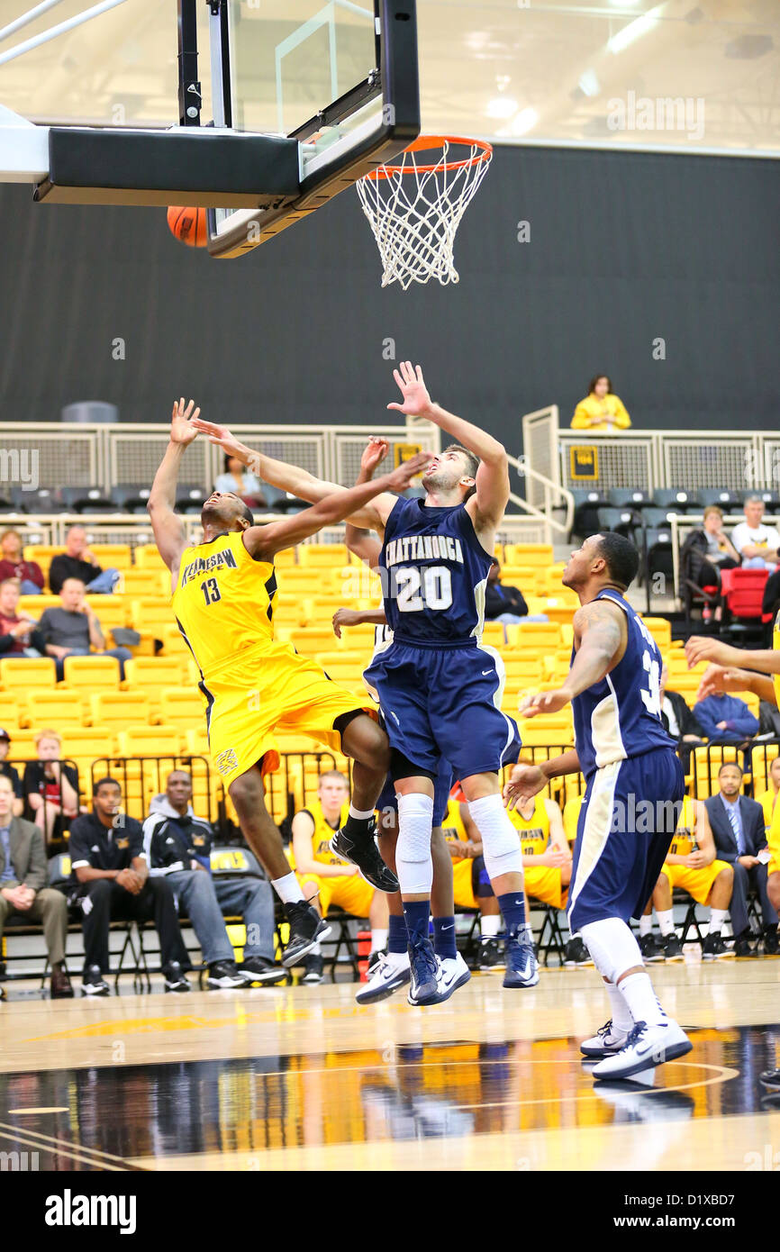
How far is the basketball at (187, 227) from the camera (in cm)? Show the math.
Endpoints: (167, 225), (207, 225)
Real span: about 18.4 cm
Apparent span = 207 - 167 = 40 px
Focal length: about 1460 px
Distance = focal length * real span / apparent span = 1460 * 18.4 / 40 = 671.6 cm
